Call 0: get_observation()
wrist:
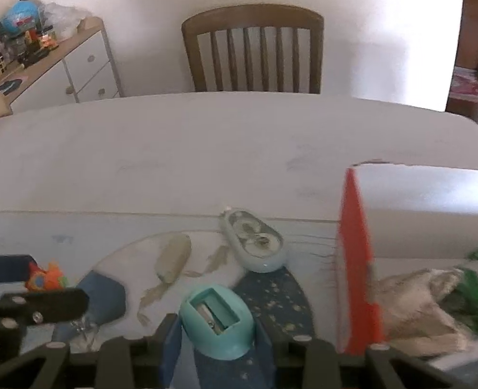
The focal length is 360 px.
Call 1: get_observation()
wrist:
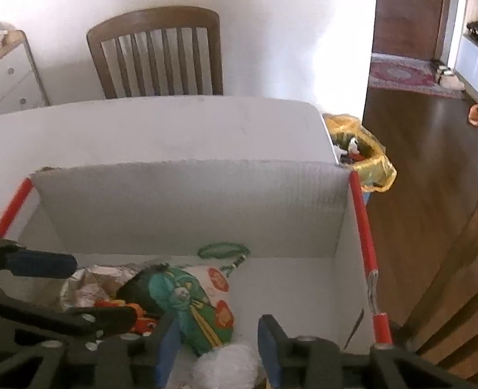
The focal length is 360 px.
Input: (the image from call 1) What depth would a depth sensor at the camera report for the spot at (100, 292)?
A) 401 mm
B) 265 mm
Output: B) 265 mm
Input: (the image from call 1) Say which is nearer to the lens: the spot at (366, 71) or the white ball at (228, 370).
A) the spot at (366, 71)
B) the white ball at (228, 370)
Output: B) the white ball at (228, 370)
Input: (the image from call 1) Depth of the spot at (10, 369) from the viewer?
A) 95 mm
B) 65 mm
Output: B) 65 mm
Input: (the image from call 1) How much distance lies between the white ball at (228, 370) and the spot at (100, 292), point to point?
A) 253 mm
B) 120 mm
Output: B) 120 mm
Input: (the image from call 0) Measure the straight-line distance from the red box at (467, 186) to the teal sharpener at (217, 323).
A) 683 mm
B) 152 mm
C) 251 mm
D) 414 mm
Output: C) 251 mm
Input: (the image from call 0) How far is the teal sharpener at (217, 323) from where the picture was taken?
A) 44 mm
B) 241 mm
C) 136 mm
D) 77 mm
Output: C) 136 mm
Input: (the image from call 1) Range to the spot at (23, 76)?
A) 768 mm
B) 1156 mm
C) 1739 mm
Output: B) 1156 mm
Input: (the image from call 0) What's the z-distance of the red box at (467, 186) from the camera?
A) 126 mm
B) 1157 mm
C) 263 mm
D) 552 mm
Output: C) 263 mm
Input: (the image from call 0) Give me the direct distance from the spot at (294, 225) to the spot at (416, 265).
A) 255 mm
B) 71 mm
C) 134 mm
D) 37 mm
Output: C) 134 mm
